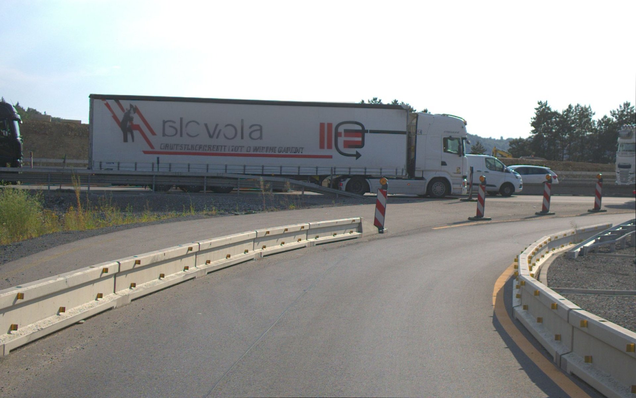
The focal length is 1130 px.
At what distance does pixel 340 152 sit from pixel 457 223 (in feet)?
45.4

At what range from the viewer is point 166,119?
156ft

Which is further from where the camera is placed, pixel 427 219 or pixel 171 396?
pixel 427 219

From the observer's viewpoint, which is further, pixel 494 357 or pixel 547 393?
pixel 494 357

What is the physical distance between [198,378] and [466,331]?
4.36 meters

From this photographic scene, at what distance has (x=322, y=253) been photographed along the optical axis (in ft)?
76.1

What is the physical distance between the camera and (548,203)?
4822 centimetres

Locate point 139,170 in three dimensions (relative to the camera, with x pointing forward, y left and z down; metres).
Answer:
(44.26, 6.86, -0.95)

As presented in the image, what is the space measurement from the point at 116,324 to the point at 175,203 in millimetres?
30280

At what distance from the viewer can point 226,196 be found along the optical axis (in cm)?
4353

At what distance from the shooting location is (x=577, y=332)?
9690mm

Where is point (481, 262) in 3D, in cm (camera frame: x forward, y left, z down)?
(2292, -335, 135)

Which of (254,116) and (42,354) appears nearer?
(42,354)

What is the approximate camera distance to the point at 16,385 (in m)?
8.16

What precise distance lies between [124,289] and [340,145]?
36181mm

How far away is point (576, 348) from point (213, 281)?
7678 mm

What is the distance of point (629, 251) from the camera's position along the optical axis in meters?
28.5

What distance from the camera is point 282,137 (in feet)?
159

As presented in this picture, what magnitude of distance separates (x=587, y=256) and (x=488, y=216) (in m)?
13.5

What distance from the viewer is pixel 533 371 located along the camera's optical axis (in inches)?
376

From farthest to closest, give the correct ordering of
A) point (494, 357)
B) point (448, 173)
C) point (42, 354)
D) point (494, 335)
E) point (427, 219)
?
1. point (448, 173)
2. point (427, 219)
3. point (494, 335)
4. point (494, 357)
5. point (42, 354)

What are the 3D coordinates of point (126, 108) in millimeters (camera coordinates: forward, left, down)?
(47065, 7872, -3545)

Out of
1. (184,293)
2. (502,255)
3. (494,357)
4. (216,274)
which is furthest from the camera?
(502,255)
